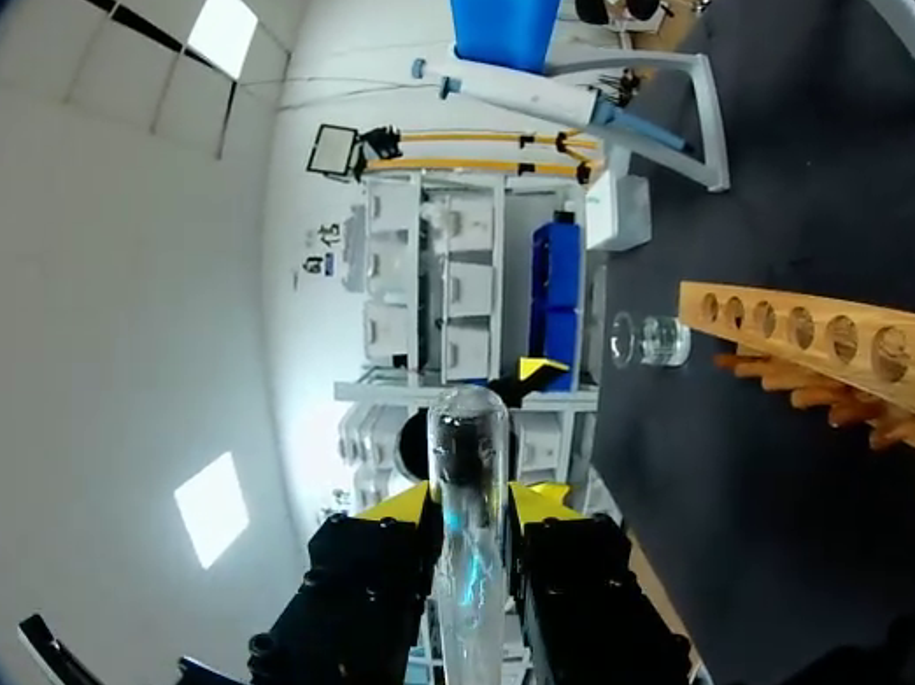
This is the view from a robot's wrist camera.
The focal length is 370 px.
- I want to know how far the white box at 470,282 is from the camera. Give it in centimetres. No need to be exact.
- 174 cm
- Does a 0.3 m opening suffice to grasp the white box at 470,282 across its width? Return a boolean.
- True
